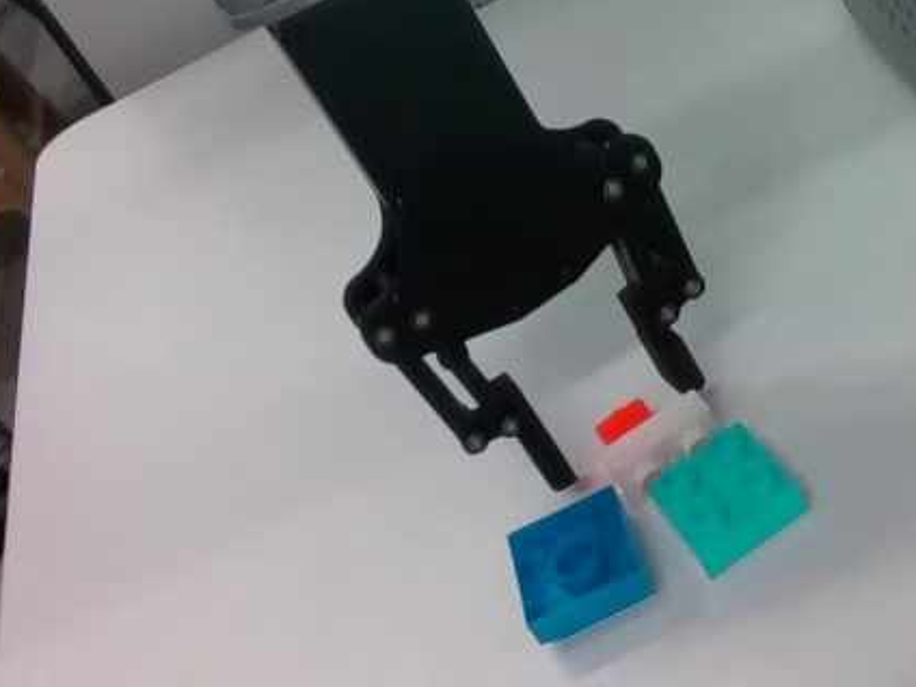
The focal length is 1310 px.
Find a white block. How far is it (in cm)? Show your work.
Position in the image: (677, 428)
Edges: (611, 481), (709, 410)
Span in the image = √((709 - 611)² + (481 - 410)²) = 121 px
Actual span ≈ 3.2 cm
Distance = focal length × actual span / span in the image = 1310 × 3.2 / 121 = 34.6 cm
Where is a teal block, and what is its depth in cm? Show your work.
Position in the image: (729, 493)
Edges: (678, 531), (777, 461)
Span in the image = √((777 - 678)² + (531 - 461)²) = 121 px
Actual span ≈ 3.1 cm
Distance = focal length × actual span / span in the image = 1310 × 3.1 / 121 = 33.6 cm
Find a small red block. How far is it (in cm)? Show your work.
Position in the image: (634, 415)
Edges: (599, 436), (647, 404)
Span in the image = √((647 - 599)² + (436 - 404)²) = 58 px
Actual span ≈ 1.6 cm
Distance = focal length × actual span / span in the image = 1310 × 1.6 / 58 = 36.1 cm
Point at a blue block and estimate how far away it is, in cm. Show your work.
Position in the image: (580, 569)
Edges: (522, 593), (633, 540)
Span in the image = √((633 - 522)² + (593 - 540)²) = 123 px
Actual span ≈ 3.1 cm
Distance = focal length × actual span / span in the image = 1310 × 3.1 / 123 = 33.0 cm
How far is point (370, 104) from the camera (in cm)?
29.4
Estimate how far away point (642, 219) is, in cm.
33.9
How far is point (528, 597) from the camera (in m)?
0.333
